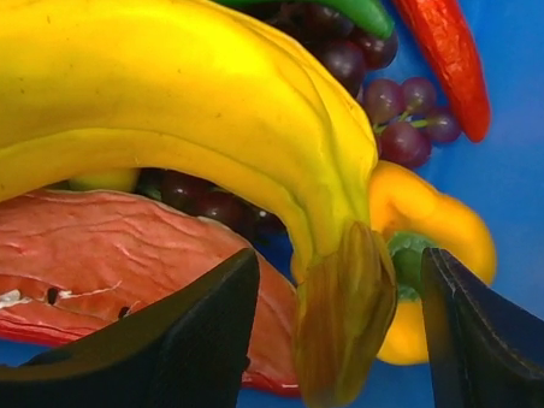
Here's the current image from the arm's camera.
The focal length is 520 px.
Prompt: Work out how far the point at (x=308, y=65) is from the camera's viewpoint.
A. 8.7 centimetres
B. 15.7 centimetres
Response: B.

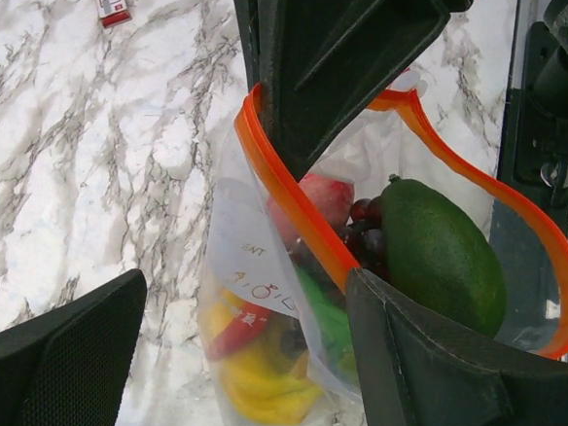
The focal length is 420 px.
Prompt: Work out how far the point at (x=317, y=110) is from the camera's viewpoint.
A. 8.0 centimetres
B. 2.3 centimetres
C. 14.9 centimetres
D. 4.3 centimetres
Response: C.

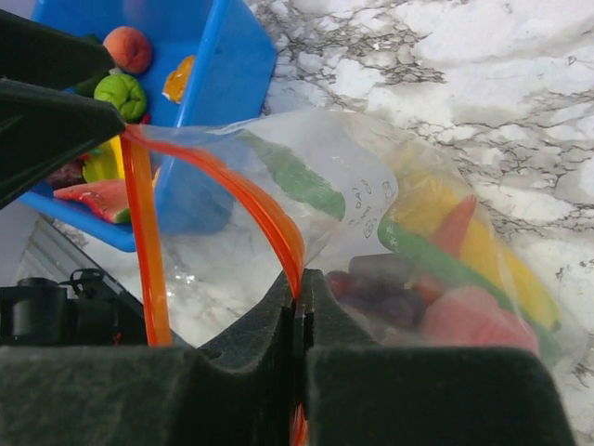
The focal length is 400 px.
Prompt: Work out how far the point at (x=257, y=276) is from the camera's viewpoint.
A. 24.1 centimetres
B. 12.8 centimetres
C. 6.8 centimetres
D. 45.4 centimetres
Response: D.

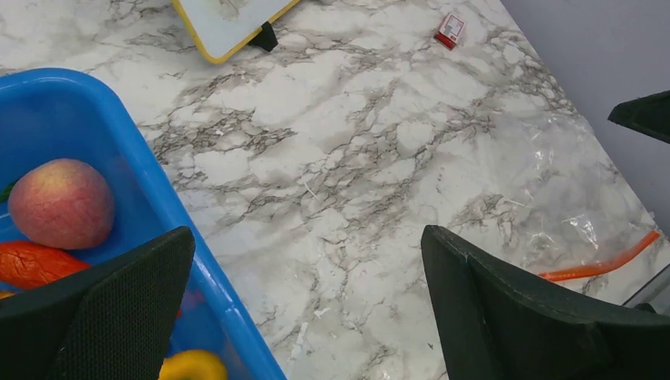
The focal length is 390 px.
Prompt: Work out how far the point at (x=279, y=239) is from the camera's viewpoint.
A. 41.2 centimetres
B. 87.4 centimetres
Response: A.

